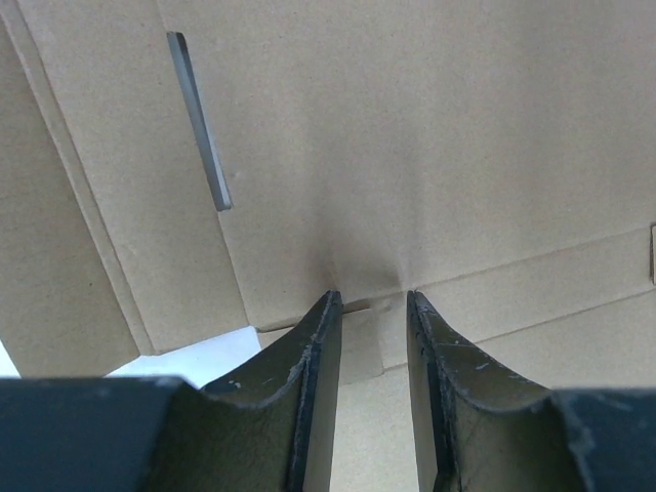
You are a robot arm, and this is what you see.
Question: depth from camera for the spot at 316,21
A: 7.2 centimetres
B: 4.0 centimetres
C: 2.3 centimetres
D: 12.8 centimetres
Answer: D: 12.8 centimetres

Question: Does the spot at 168,176 sit beyond the 6 centimetres mark from the camera?
A: No
B: Yes
Answer: B: Yes

Question: Please identify which of the spot at 109,114 and the spot at 358,460 is nearest the camera.
A: the spot at 358,460
B: the spot at 109,114
Answer: B: the spot at 109,114

